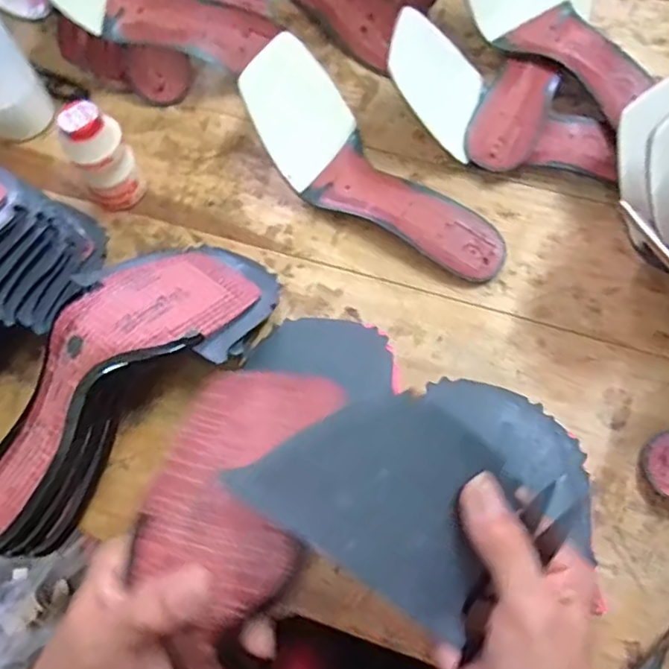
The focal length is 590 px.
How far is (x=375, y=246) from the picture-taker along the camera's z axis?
18.21 inches

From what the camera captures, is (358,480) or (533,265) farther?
(533,265)

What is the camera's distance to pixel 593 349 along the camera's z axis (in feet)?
1.394

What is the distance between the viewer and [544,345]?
42.6cm

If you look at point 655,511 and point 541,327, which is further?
point 541,327

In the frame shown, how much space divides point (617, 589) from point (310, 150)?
0.379 meters

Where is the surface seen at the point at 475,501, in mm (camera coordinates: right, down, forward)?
(64, 76, 268)

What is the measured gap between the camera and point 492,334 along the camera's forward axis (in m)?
0.433

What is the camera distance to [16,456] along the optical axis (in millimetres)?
375

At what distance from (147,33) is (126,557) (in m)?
0.426

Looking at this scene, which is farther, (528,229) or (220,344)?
(528,229)

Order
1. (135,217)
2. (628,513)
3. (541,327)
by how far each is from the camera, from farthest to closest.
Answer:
(135,217) > (541,327) > (628,513)

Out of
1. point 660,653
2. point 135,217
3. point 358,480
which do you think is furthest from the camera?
point 135,217

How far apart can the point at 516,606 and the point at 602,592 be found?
0.153 meters

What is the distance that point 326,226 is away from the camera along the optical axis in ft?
1.549

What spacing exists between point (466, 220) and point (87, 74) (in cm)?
36.4

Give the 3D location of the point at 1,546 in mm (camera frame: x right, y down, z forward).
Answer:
(-205, 131, 364)

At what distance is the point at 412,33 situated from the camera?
46.0 centimetres

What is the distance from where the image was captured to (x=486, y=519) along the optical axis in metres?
0.264

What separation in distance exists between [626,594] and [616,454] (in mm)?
86

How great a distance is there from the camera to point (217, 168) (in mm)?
501

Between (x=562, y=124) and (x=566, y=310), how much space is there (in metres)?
0.160

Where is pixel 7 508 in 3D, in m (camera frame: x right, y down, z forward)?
(-0.204, 0.109, 0.368)
